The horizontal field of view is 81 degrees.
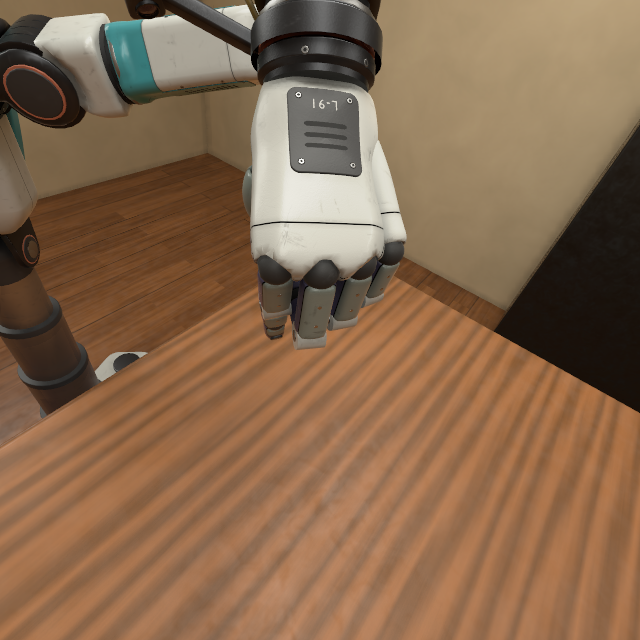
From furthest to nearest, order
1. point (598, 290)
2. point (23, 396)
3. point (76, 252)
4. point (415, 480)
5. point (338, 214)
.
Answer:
1. point (76, 252)
2. point (598, 290)
3. point (23, 396)
4. point (415, 480)
5. point (338, 214)

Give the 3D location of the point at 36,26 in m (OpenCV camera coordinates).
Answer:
(-0.339, -0.351, 0.447)

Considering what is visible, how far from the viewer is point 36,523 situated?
592mm

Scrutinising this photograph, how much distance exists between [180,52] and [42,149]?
8.807 feet

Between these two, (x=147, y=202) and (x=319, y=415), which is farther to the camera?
(x=147, y=202)

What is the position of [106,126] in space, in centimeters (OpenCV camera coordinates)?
(-151.9, -137.7, 265.8)

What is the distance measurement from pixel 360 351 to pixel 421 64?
1.91 metres

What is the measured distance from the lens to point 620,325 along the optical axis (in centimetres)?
181.4

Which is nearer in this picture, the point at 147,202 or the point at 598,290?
the point at 598,290

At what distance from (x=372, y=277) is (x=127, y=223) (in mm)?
2746

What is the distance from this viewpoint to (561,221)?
2033 millimetres

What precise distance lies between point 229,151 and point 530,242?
2537mm

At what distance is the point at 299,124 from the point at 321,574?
661mm

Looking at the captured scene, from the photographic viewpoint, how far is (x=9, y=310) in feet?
2.35

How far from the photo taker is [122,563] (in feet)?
1.88

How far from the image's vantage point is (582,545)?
0.70 meters

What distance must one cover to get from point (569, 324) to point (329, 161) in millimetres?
2214

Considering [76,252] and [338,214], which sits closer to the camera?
[338,214]

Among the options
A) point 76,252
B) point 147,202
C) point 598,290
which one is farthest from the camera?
point 147,202

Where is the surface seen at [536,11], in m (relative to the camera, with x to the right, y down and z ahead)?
(0.975, -1.389, 1.682)

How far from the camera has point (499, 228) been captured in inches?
88.44

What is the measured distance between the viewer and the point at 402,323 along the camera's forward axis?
1.05m

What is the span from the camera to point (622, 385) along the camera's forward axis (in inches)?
76.76
